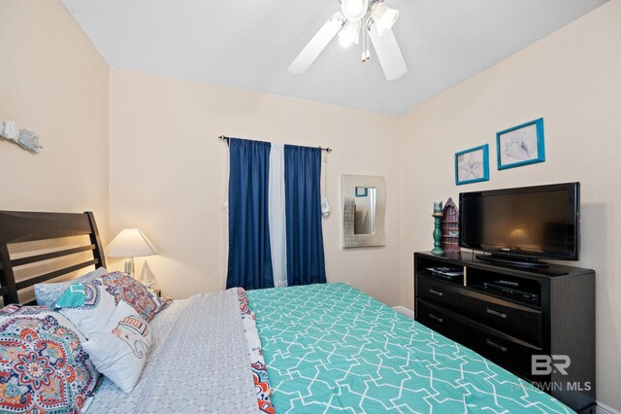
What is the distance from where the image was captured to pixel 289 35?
189cm

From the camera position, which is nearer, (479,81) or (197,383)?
(197,383)

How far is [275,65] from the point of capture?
2.28m

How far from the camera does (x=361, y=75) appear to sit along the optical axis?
2.41m

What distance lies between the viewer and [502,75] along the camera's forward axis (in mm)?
2230

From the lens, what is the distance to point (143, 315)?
1.46 m

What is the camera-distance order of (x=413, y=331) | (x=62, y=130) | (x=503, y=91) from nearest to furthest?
(x=413, y=331) < (x=62, y=130) < (x=503, y=91)

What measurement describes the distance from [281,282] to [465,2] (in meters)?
2.71

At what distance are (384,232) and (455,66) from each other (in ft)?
6.26

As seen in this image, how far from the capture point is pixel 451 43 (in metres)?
1.99

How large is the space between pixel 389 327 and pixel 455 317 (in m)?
0.93

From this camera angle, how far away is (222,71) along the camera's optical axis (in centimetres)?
237

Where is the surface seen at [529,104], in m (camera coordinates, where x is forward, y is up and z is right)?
(2.04, 0.82, 1.76)

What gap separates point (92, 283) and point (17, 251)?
0.49 metres

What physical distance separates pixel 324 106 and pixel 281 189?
1.15 meters

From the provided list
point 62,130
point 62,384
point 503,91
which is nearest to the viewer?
point 62,384

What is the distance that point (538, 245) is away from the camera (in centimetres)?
176

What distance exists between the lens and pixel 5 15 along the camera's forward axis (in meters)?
1.25

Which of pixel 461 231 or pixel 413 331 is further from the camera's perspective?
pixel 461 231

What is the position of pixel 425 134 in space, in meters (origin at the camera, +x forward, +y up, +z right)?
(3.05, 0.87, 1.38)

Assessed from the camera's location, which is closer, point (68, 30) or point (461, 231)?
point (68, 30)

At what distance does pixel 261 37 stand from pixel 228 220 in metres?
1.63

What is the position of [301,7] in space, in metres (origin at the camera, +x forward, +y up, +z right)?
(1.62, 1.27, -0.06)
